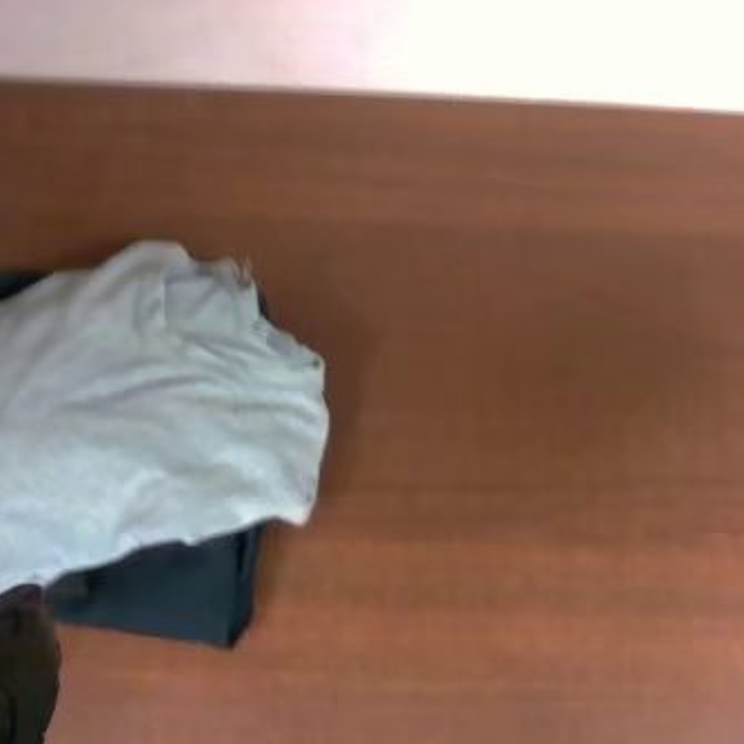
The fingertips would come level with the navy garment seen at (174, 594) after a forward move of 27 cm.
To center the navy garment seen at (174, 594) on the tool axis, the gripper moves 15 cm left and 26 cm down.
